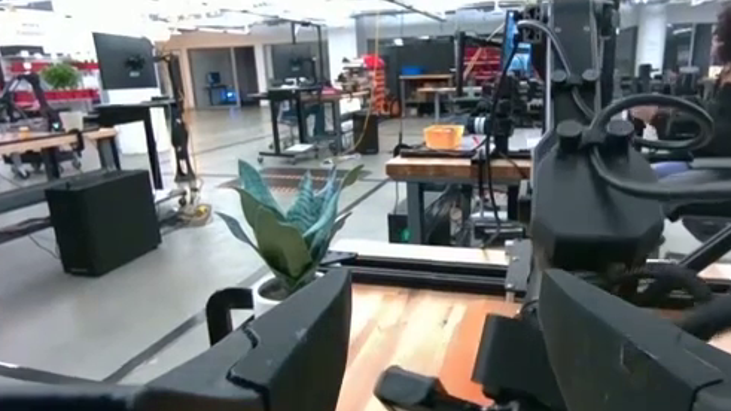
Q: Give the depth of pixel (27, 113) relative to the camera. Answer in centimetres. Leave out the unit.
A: 388
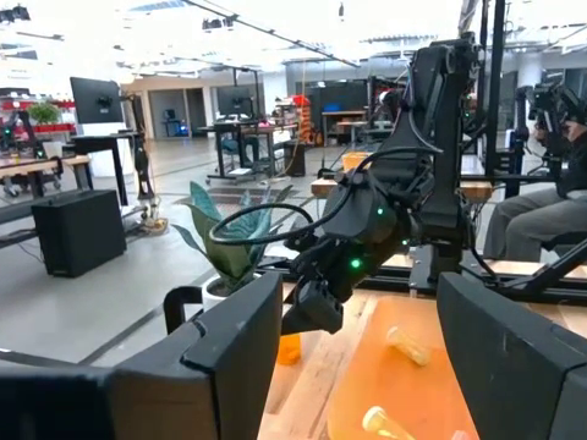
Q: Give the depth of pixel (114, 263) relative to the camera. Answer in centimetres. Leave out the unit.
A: 365
